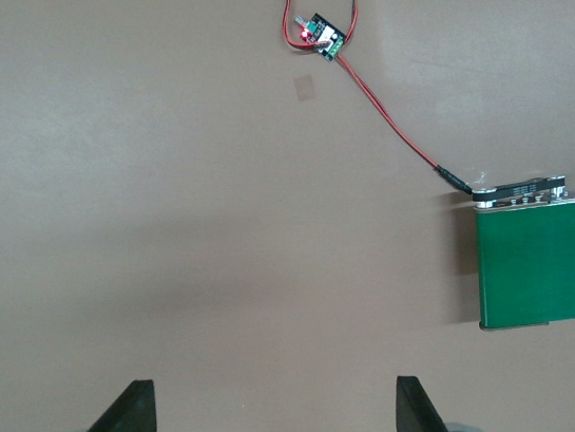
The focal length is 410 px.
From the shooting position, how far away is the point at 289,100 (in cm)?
53.2

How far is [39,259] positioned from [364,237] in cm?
46.3

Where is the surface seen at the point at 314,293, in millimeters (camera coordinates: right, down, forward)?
(39, 110, 577)

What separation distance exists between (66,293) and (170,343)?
16.6 centimetres

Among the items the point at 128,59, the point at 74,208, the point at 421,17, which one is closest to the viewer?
the point at 421,17

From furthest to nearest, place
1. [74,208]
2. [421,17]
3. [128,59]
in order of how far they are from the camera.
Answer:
[74,208], [128,59], [421,17]

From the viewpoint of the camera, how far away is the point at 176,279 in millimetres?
586

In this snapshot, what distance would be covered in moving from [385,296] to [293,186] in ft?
0.66

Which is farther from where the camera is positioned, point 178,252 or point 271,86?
point 178,252

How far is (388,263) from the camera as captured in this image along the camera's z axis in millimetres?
562

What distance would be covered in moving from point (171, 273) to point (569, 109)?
573 millimetres

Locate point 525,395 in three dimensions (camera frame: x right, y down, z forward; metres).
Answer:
(0.357, 0.269, 0.583)

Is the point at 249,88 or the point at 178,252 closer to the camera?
the point at 249,88

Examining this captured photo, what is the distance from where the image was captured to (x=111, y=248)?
58.4 centimetres

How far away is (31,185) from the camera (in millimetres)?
574

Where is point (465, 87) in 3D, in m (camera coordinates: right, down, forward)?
(0.226, -0.163, 0.514)

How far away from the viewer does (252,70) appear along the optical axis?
0.53 m

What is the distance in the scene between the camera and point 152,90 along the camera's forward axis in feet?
1.77

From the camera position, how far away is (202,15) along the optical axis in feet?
1.71

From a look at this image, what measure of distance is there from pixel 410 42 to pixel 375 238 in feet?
0.83

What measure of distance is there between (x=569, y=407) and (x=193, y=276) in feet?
1.94

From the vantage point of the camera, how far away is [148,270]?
1.924 ft
